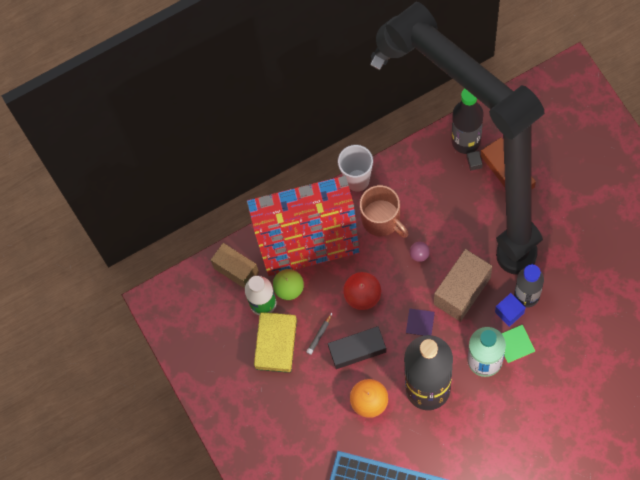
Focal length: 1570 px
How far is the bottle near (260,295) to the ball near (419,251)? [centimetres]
33 cm

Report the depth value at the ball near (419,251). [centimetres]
310 cm

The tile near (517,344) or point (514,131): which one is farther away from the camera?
the tile near (517,344)

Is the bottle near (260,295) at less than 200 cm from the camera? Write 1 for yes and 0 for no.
0

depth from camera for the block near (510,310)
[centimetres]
305 cm

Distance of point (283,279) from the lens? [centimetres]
308 cm

